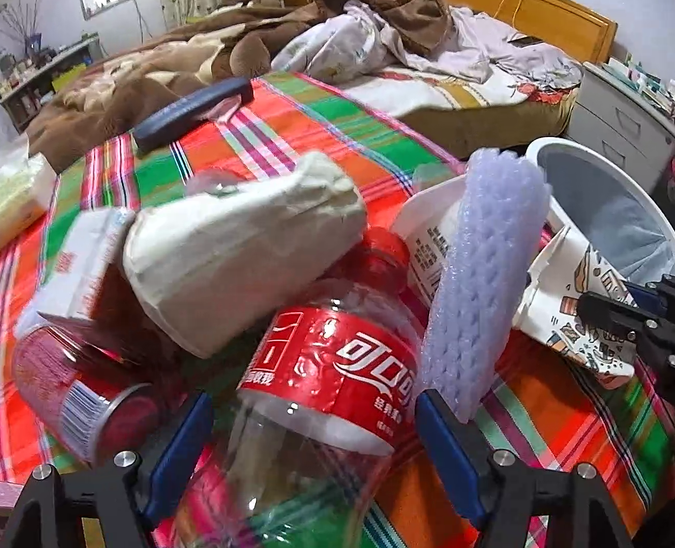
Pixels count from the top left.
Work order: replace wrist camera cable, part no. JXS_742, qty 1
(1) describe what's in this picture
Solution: A gripper's view of assorted empty packaging and other trash on a colorful plaid cloth, with a bin and an unmade bed behind.
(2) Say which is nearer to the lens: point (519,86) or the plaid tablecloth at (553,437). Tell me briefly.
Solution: The plaid tablecloth at (553,437) is closer.
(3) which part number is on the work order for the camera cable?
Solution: The part number is JXS_742.
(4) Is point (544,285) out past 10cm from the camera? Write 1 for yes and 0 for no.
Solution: 1
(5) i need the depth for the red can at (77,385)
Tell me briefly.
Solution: The red can at (77,385) sits about 8.9cm away.
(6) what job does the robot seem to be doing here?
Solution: clearing trash into a bin
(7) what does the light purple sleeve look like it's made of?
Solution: It looks like soft foam netting.
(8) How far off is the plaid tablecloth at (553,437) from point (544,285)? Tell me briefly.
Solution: 8.5cm
